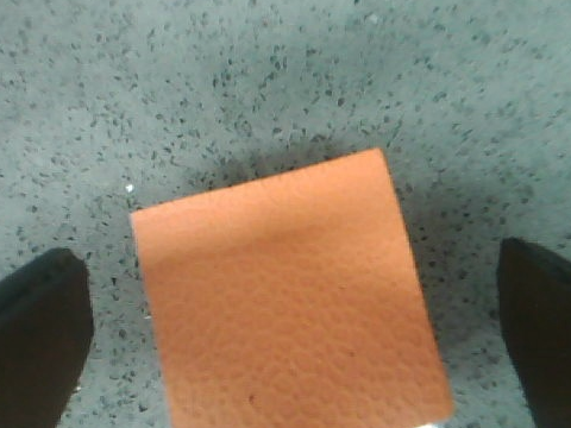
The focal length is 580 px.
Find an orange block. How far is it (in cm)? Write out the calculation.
Position in the image: (294, 334)
Edges: (159, 351), (417, 284)
Size in the image = √((417 − 159)² + (351 − 284)²) = 267 px
Physical size ≈ 5.6 cm
Distance = focal length × physical size / size in the image = 580 × 5.6 / 267 = 12.2 cm
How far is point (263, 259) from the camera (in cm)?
12.6
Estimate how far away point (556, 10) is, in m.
0.202
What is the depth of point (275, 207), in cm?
12.9
